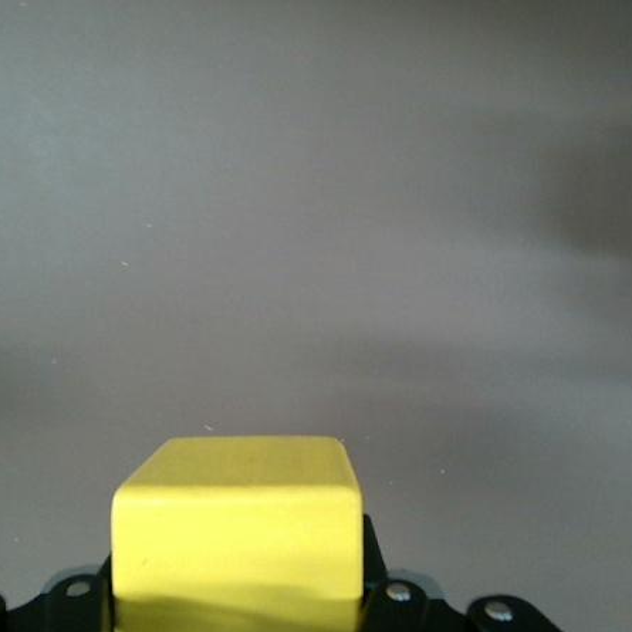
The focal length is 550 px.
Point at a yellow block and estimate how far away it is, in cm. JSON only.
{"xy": [237, 531], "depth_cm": 10.6}
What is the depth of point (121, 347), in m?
0.429
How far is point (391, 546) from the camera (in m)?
0.472
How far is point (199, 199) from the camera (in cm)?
41.1
